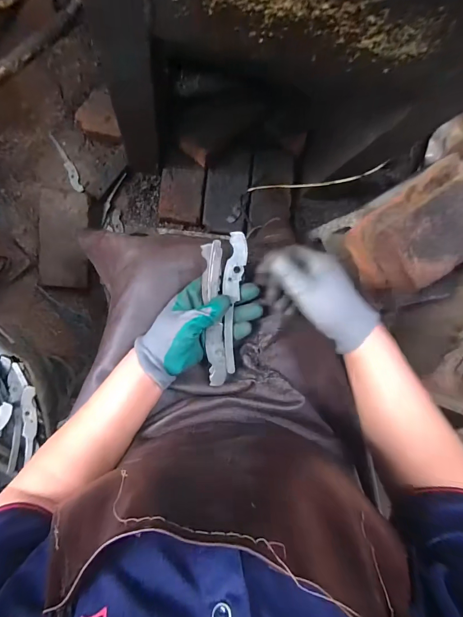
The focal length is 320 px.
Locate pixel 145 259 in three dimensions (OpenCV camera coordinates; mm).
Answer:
(-115, -65, 419)

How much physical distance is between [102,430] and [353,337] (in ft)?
0.93

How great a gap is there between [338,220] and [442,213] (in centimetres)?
18.0

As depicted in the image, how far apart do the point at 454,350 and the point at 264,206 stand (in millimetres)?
544

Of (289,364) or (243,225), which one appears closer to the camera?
(289,364)

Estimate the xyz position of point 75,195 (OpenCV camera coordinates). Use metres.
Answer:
(-0.389, -0.281, 0.774)

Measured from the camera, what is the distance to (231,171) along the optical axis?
2.791 feet

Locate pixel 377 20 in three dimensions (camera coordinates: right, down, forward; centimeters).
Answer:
(16.5, -32.9, 37.8)

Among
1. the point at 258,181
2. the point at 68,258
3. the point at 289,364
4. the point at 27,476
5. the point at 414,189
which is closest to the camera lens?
the point at 27,476

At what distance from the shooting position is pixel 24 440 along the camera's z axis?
499 mm

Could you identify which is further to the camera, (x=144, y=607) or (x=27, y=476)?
(x=27, y=476)

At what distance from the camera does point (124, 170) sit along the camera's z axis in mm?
829

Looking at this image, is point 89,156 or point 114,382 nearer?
point 114,382

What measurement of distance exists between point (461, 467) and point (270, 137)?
858mm

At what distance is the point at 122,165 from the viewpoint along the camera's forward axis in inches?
32.48

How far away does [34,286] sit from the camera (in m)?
0.81

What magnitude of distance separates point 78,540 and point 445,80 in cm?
66.4

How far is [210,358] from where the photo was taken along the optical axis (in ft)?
1.32

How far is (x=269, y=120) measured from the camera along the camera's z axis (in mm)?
899

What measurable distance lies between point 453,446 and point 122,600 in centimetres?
32.0

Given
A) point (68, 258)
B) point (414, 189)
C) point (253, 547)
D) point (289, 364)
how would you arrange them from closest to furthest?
1. point (253, 547)
2. point (289, 364)
3. point (414, 189)
4. point (68, 258)

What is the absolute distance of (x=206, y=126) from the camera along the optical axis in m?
0.85

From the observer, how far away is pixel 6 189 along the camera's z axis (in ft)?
2.64
